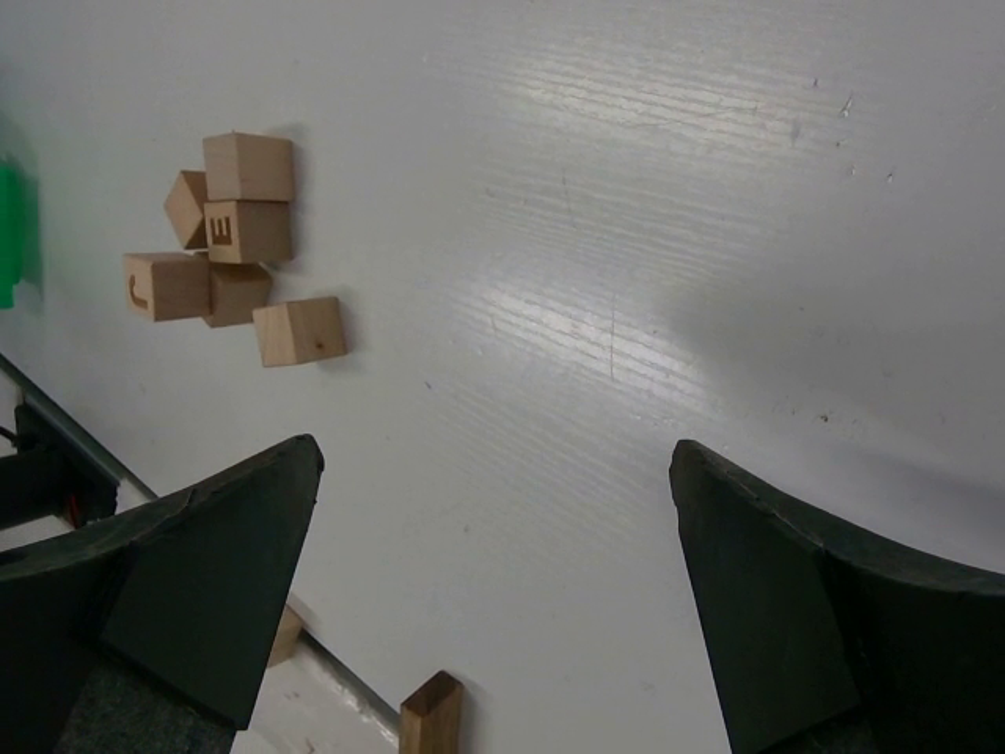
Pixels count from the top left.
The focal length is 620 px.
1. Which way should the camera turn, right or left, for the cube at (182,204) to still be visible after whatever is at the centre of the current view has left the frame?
Left
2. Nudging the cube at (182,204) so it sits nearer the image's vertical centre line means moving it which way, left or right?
Right
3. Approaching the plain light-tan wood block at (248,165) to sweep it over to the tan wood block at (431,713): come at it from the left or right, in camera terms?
Left
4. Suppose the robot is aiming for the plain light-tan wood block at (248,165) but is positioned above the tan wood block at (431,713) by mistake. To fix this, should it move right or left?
Left
